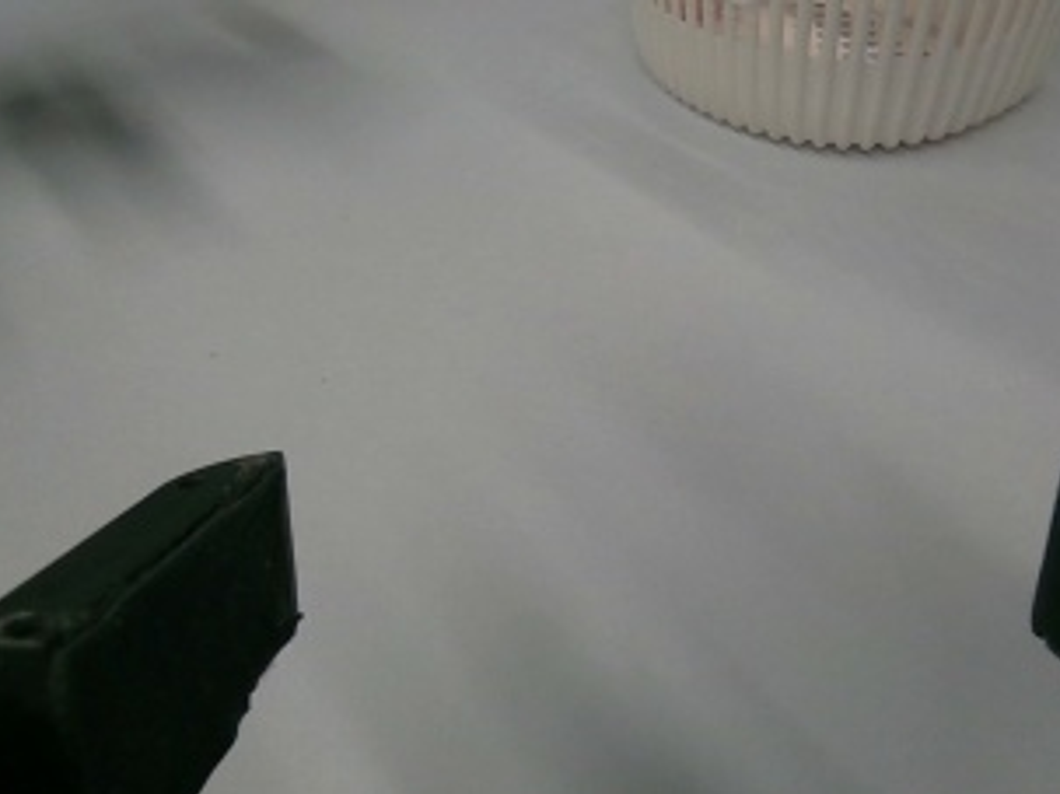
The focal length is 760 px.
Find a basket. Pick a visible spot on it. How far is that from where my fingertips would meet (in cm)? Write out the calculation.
Where the fingertips would meet: pixel (646, 463), depth: about 11.2 cm
Basket: pixel (851, 61), depth: about 21.8 cm
Ahead = object depth - fingertip depth = 21.8 - 11.2 = 10.6 cm
Right of the fingertips: about 6.7 cm
Down from the fingertips: about -10.9 cm
Straight-line distance = sqrt(ahead^2 + right^2 + down^2) = sqrt(10.6^2 + 6.7^2 + (-10.9)^2) = 16.6 cm
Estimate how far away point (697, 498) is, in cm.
17.0
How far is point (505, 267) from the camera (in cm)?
22.8
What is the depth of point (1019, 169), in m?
0.226
